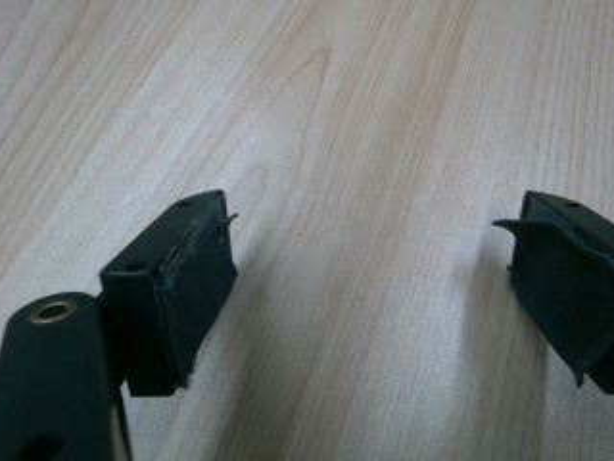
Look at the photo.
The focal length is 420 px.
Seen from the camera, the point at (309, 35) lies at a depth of 6 in.
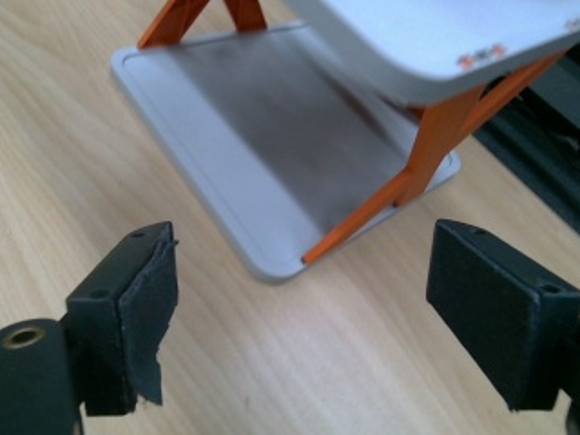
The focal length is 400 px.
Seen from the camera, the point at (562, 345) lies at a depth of 3 in.
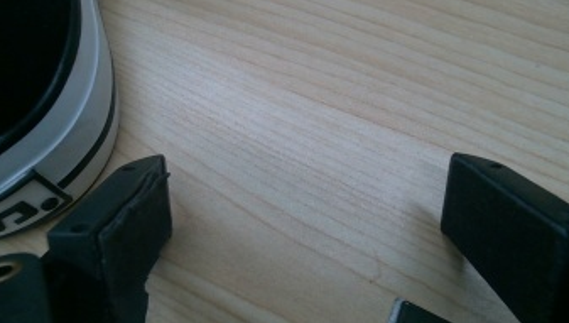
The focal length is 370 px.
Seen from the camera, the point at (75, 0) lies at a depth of 4 in.
